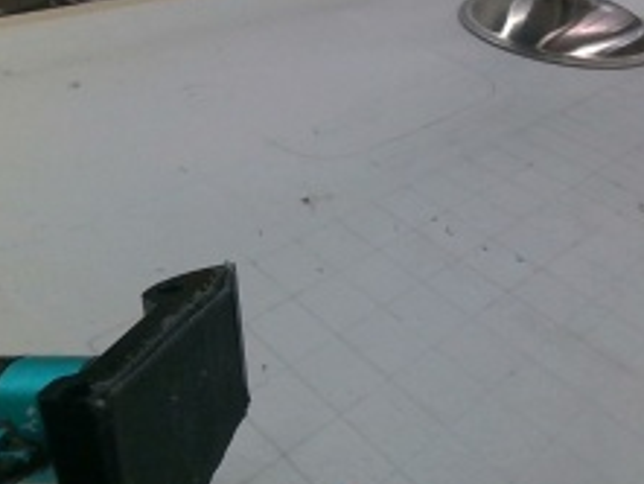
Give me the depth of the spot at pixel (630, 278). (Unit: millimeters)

223 millimeters

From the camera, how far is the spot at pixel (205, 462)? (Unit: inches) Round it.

3 inches

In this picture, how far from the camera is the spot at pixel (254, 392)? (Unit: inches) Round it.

7 inches

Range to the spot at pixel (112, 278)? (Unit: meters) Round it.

0.23 meters

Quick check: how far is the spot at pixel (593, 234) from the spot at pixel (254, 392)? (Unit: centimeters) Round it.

15 centimeters

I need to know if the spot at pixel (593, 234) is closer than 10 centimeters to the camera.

No

